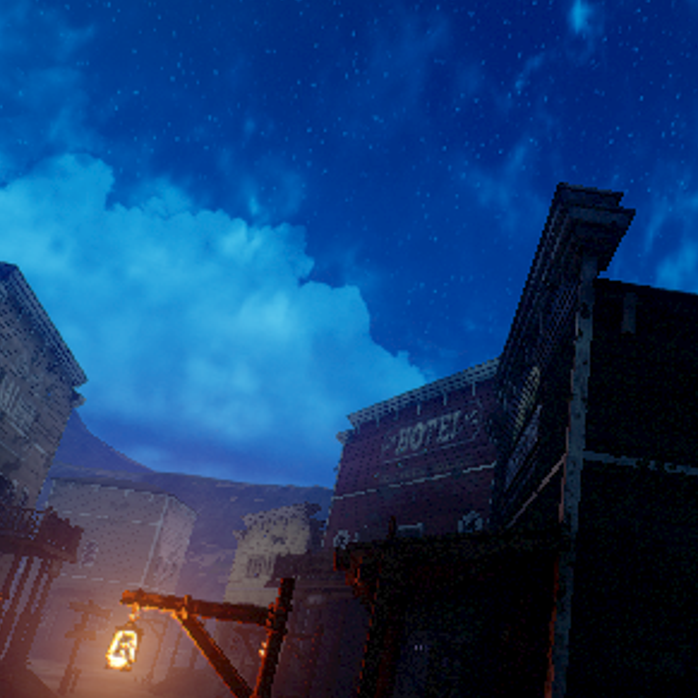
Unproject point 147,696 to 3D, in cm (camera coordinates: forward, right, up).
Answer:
(3725, -808, -1487)

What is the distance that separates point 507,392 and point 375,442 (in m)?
18.5

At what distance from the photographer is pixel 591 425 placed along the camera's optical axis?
8.53 metres

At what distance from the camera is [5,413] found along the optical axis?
106 feet

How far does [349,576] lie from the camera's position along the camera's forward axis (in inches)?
396

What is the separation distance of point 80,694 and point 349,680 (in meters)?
11.1

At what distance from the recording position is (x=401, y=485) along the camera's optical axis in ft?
104

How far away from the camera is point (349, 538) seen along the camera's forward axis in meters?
34.5

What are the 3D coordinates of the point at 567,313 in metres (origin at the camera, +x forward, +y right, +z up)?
(10.22, 3.07, 0.51)

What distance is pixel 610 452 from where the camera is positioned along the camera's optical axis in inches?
331

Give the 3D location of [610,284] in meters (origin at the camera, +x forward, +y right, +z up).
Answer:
(8.87, 3.22, 0.79)

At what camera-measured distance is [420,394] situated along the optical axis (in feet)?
106

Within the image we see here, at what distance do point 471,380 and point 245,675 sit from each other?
583 inches

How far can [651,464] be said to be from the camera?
8300 mm

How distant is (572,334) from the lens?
31.2 ft
